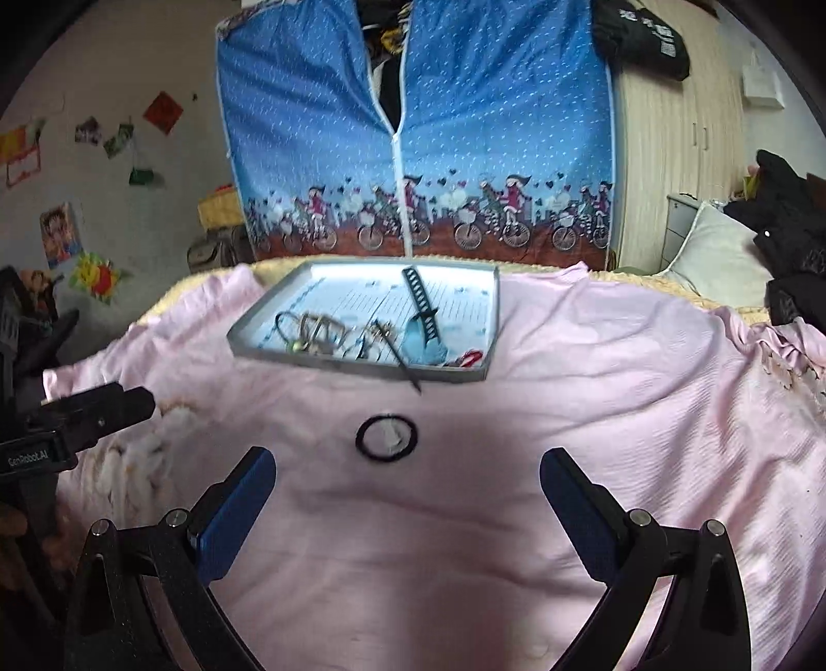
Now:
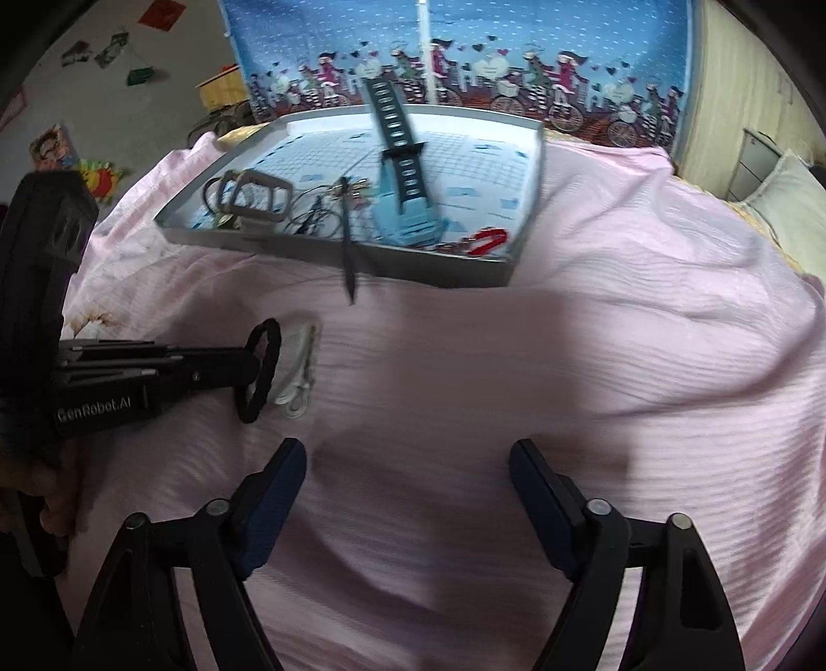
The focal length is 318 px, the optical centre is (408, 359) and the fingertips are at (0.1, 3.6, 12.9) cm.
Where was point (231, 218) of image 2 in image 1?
[306, 346]
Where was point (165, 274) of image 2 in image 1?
[249, 381]
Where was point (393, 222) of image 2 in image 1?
[421, 353]
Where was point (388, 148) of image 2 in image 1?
[419, 311]
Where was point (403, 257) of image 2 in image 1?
[431, 372]
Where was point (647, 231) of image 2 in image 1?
[566, 332]
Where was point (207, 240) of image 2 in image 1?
[277, 358]
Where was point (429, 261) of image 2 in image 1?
[441, 373]
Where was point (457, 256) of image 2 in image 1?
[455, 369]
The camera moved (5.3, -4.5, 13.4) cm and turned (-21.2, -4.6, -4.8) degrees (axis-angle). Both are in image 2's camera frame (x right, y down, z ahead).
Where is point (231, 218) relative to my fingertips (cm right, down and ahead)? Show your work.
In image 1: (306, 346)
Lens distortion: too large to triangulate
Estimated depth ≈ 21.4 cm
Right of the camera ≈ -14.6 cm
Down from the camera ≈ -11.7 cm
From the fingertips = (right, down, depth) − fingertips = (-14.6, -11.7, 21.4) − (0.1, 3.6, 12.9) = (-14.7, -15.3, 8.5) cm
Between the fingers? no
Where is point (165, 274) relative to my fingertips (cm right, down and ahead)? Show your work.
In image 1: (249, 381)
Lens distortion: too large to triangulate
Estimated depth ≈ 21.5 cm
Right of the camera ≈ -21.6 cm
Down from the camera ≈ -7.6 cm
From the fingertips = (right, down, depth) − fingertips = (-21.6, -7.6, 21.5) − (0.1, 3.6, 12.9) = (-21.7, -11.2, 8.6) cm
Between the fingers? no
